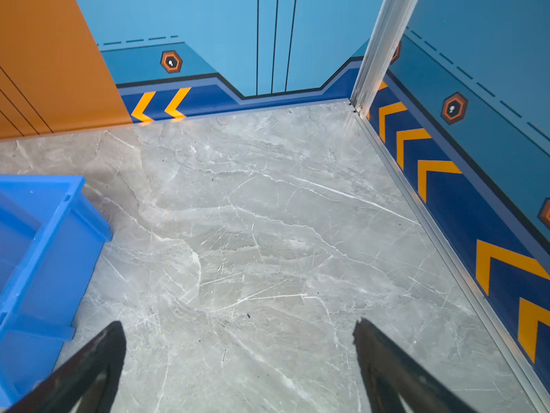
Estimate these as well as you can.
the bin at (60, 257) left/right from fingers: 22.7 centimetres left
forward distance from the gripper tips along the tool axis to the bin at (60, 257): 17.4 centimetres
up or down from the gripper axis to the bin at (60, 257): down
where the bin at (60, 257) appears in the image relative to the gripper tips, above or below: above
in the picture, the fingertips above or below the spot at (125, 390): above
